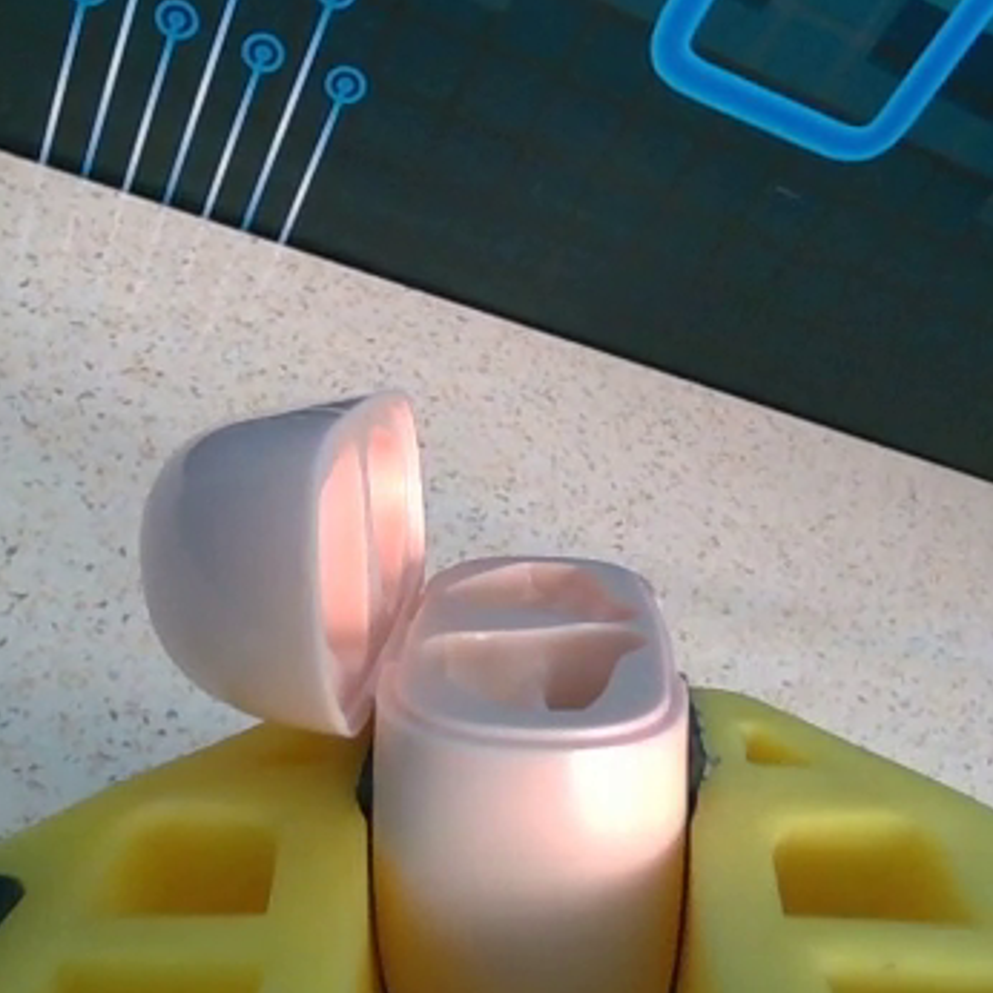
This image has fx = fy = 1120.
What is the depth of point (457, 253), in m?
0.54
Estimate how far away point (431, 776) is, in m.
0.07
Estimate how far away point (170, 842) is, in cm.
7.1
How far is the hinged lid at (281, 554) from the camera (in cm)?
7.7
